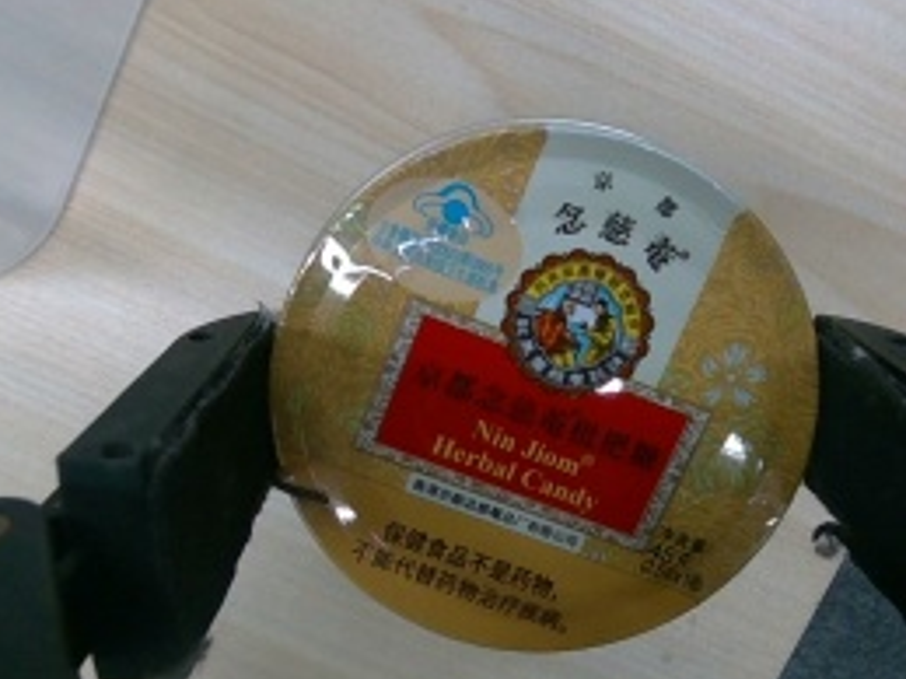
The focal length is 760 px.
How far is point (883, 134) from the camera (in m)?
0.174
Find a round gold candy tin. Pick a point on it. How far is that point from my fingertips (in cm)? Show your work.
Where the fingertips would meet: pixel (534, 358), depth ≈ 11.2 cm
Round gold candy tin: pixel (543, 362), depth ≈ 8.8 cm
Forward = object depth - fingertip depth = 8.8 - 11.2 = -2.4 cm
Right of the fingertips ≈ -0.1 cm
Down from the fingertips ≈ -0.1 cm
Total distance = √(forward² + right² + down²) = √((-2.4)² + (-0.1)² + (-0.1)²) = 2.4 cm
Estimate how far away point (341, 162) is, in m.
0.173
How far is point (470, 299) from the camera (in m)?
0.087
